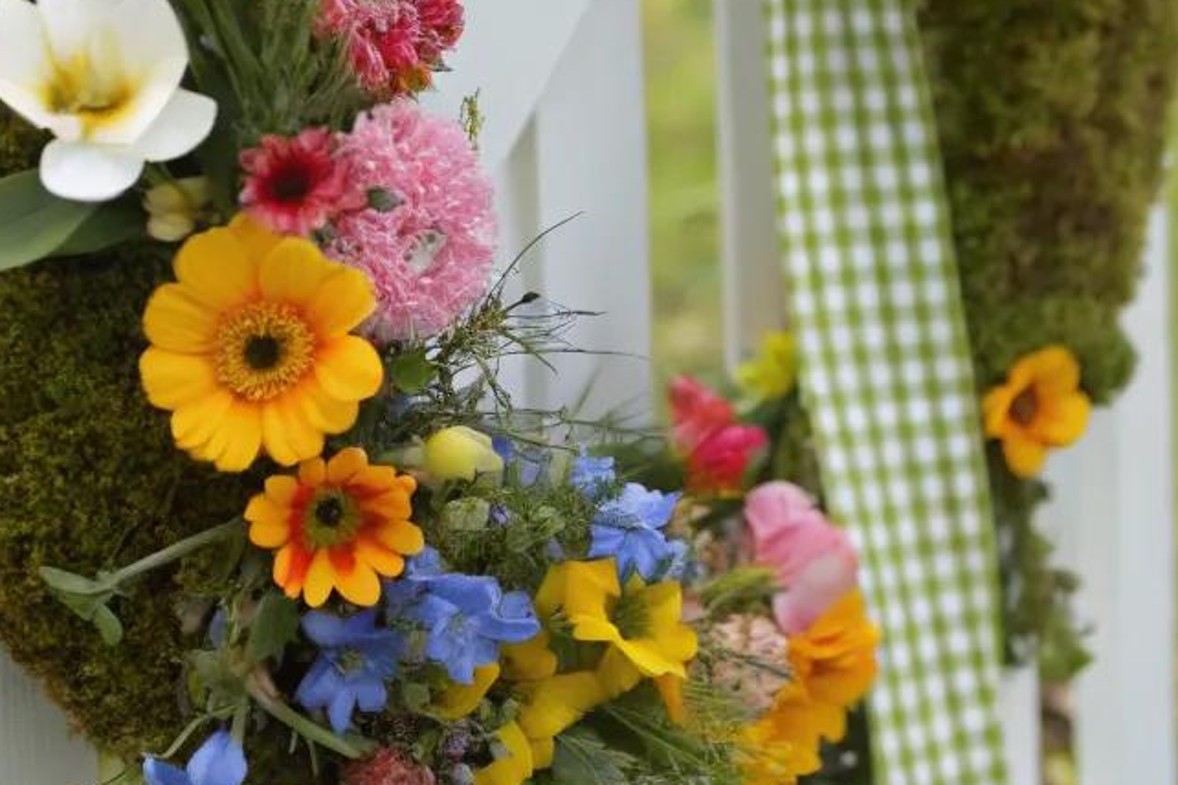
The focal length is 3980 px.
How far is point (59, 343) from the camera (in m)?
0.891
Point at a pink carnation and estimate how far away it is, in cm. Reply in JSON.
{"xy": [419, 221], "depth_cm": 88.8}
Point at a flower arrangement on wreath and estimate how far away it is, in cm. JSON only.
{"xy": [347, 309], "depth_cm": 86.8}
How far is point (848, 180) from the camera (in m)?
1.167
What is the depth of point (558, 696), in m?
0.945
